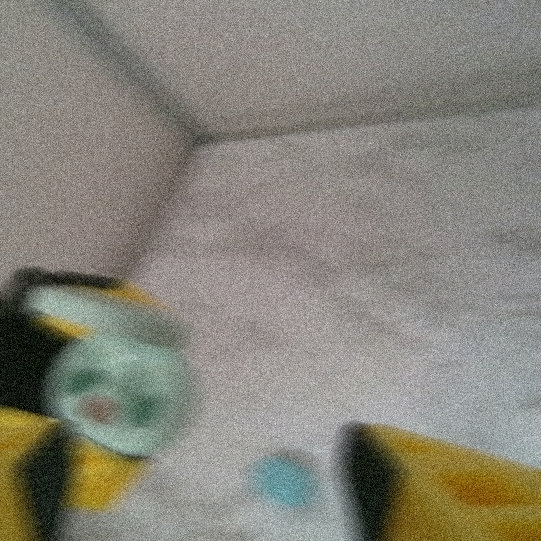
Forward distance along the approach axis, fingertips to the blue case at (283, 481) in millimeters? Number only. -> 237
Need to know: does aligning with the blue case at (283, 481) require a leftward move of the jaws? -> Nope
